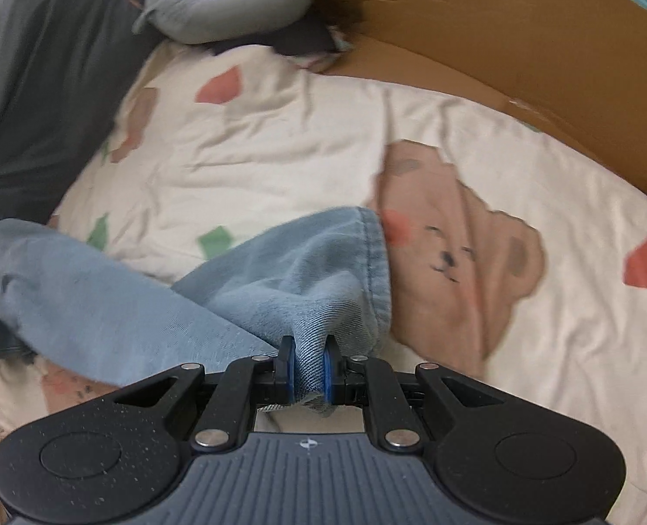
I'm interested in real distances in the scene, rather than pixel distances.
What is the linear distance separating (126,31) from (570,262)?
701mm

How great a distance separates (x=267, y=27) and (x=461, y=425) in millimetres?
531

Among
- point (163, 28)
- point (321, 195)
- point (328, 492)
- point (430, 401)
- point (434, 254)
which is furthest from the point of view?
point (163, 28)

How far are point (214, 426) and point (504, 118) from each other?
0.407 metres

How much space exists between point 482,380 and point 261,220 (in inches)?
10.06

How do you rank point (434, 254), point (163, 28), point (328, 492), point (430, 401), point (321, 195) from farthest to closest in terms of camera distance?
point (163, 28) → point (321, 195) → point (434, 254) → point (430, 401) → point (328, 492)

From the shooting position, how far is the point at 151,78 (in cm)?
43.9

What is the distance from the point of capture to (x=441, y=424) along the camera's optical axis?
0.067m

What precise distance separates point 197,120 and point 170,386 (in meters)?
0.414

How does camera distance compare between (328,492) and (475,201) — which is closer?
(328,492)

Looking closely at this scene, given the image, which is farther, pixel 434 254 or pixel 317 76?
pixel 317 76

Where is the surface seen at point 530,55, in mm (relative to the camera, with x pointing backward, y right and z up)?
(-272, 254, 253)

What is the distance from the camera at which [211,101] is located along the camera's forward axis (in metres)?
0.388

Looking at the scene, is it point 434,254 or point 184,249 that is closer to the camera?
point 434,254

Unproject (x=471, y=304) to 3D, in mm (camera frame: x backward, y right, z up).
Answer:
(-244, 121, -33)

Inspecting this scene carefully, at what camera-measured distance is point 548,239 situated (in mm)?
249

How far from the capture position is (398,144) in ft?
1.070

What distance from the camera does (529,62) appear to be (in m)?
0.281

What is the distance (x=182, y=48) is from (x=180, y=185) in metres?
0.303

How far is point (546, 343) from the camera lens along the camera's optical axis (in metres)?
0.216

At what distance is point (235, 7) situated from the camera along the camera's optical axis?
1.172 ft

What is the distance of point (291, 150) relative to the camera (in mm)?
356

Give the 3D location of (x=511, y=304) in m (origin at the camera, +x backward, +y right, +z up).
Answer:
(-0.238, 0.158, -0.034)
